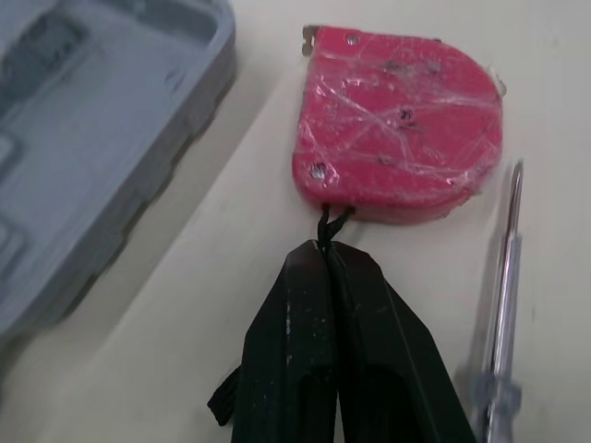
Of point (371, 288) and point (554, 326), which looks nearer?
point (371, 288)

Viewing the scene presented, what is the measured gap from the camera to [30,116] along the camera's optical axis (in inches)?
4.58

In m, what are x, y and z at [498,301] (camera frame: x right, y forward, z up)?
(0.055, 0.096, -0.021)

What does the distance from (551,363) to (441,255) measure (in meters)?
0.038

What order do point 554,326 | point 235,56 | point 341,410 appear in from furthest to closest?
point 235,56, point 554,326, point 341,410

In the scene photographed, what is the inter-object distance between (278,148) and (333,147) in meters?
0.024

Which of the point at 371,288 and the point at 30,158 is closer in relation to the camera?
the point at 371,288

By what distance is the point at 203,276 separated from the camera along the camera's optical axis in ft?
0.341

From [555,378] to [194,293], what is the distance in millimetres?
97

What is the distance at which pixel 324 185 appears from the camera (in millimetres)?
95

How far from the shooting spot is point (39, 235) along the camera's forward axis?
10.2 centimetres

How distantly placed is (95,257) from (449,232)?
0.100 m

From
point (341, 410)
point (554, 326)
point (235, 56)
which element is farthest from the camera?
point (235, 56)

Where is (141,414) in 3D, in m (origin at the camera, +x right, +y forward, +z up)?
(-0.040, 0.093, -0.050)

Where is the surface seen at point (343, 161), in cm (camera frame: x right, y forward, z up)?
(1.3, 9.7, 1.6)

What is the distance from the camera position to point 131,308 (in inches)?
4.02

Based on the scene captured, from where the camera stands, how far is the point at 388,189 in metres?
0.094

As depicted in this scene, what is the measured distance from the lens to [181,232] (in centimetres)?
10.8

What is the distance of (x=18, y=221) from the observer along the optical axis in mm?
104

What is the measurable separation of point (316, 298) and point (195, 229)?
2.15 inches

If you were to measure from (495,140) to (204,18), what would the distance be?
0.319 ft

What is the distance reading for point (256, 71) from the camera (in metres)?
0.126

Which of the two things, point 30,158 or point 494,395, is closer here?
point 494,395
